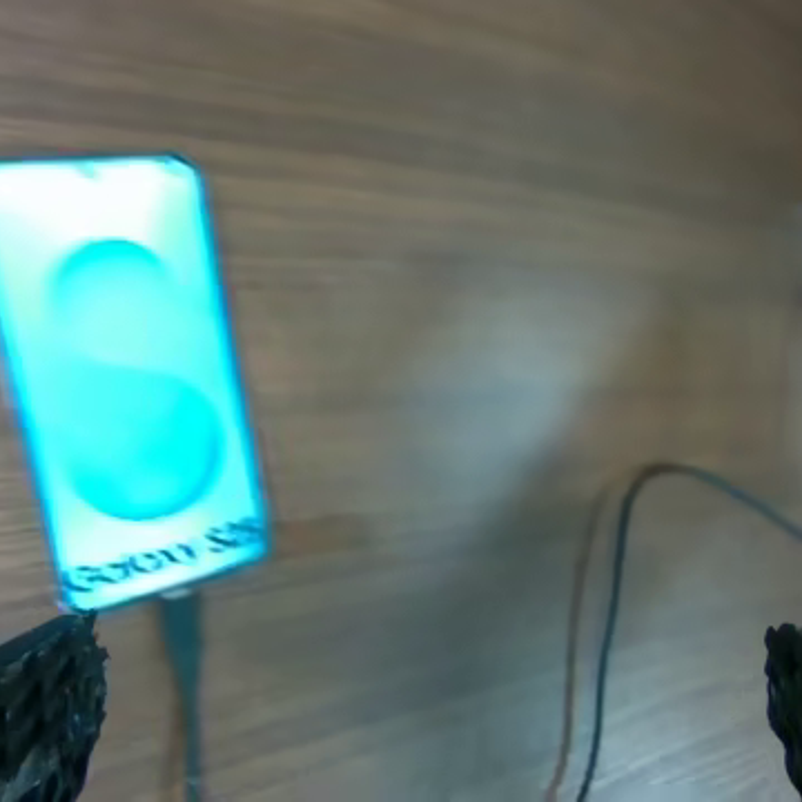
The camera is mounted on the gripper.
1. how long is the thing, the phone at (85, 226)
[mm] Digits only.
144
